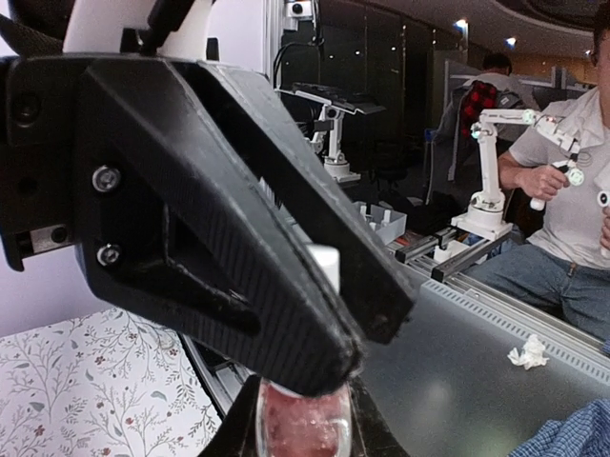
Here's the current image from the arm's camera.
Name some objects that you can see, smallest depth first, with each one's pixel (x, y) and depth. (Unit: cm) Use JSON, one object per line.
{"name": "white floral fabric", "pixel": [113, 382], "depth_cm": 38.8}
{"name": "crumpled white tissue", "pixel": [532, 354], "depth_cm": 39.1}
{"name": "gray plastic bin", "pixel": [389, 225], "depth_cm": 82.8}
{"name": "red plaid shirt", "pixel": [480, 96], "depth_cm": 122.5}

